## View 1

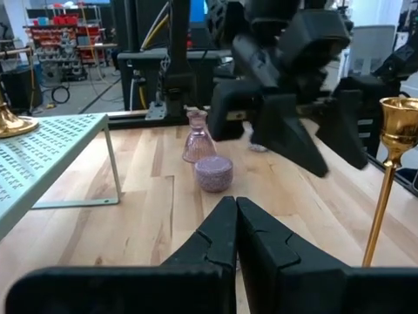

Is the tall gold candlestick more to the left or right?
left

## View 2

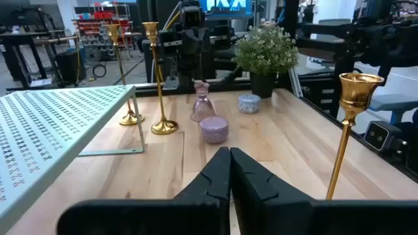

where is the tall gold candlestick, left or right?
right

